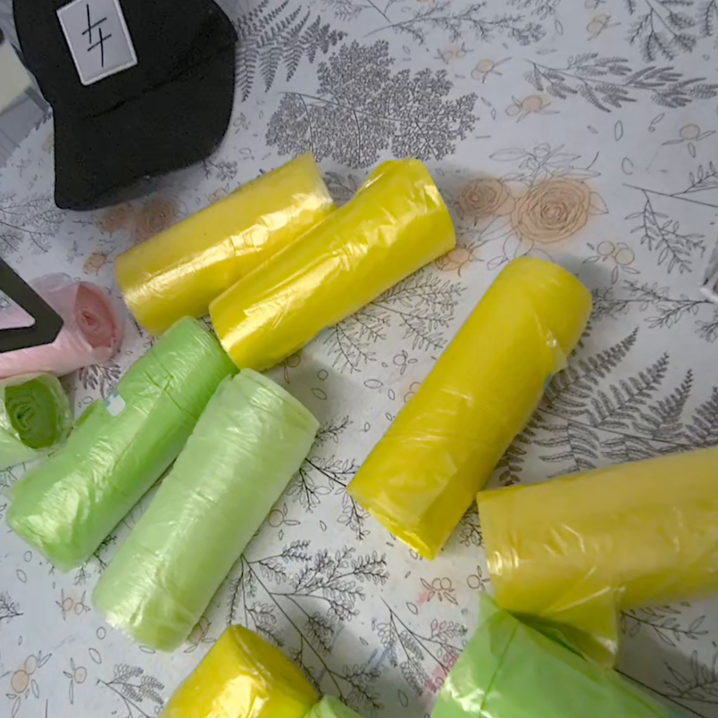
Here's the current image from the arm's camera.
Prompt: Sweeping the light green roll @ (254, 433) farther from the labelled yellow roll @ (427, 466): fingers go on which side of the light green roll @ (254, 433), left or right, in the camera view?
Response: right

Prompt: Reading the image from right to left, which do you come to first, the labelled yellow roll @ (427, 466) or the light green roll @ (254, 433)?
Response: the labelled yellow roll

